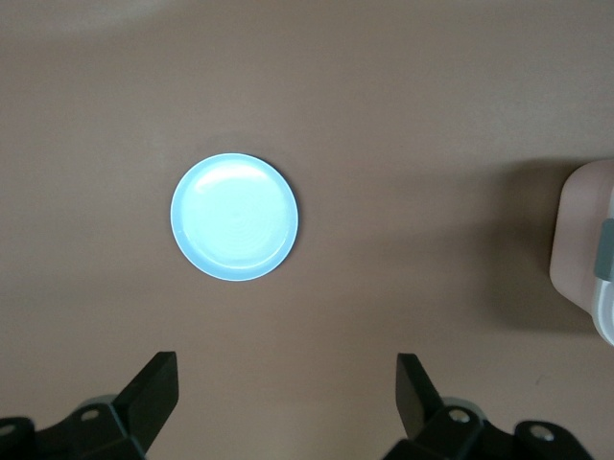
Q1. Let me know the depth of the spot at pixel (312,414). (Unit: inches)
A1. 23.8 in

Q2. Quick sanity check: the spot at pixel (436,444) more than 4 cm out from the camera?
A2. yes

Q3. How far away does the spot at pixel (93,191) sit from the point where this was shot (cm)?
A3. 55.7 cm

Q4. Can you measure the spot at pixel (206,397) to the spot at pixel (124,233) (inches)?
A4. 11.7 in

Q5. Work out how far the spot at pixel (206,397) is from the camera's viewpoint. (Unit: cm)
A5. 61.0 cm

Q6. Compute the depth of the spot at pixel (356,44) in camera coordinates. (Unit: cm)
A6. 50.1 cm

